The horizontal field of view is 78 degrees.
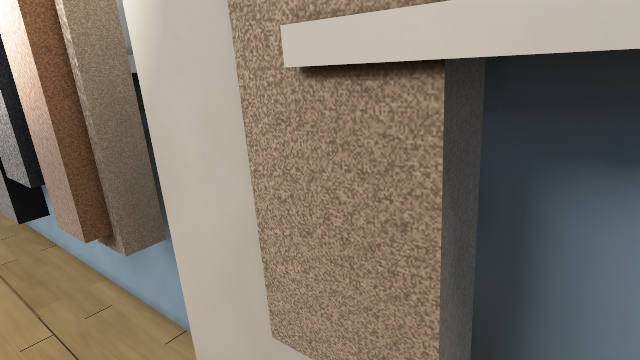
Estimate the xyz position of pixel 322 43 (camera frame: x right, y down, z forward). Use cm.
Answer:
(0.2, -12.5, 36.4)

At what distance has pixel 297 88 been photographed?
42.5 centimetres

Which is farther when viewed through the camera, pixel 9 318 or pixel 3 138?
pixel 9 318

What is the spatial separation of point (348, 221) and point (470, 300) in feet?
0.585

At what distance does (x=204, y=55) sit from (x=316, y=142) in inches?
8.28

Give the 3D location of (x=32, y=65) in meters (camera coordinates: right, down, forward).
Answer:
(-0.544, -0.217, 0.750)

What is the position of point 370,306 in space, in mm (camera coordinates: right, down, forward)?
(57, 143, 448)

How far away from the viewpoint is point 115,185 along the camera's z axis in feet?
2.784

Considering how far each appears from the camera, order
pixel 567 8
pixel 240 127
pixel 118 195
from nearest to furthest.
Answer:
pixel 567 8 < pixel 240 127 < pixel 118 195

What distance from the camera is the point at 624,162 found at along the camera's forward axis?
0.442m

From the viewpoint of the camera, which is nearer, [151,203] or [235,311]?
[235,311]

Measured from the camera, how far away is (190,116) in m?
0.578

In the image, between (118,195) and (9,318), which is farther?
(9,318)

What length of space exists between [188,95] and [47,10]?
0.416 meters

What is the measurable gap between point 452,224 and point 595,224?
225mm

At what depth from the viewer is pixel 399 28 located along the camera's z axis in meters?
0.313

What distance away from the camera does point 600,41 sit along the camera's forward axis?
0.237 meters

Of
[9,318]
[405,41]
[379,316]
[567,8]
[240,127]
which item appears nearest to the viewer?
[567,8]

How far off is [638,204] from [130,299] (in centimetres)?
160.2

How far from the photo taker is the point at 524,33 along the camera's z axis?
0.854 ft

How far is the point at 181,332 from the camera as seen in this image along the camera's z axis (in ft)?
4.340

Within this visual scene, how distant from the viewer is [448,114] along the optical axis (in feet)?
1.111

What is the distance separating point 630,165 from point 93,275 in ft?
6.274
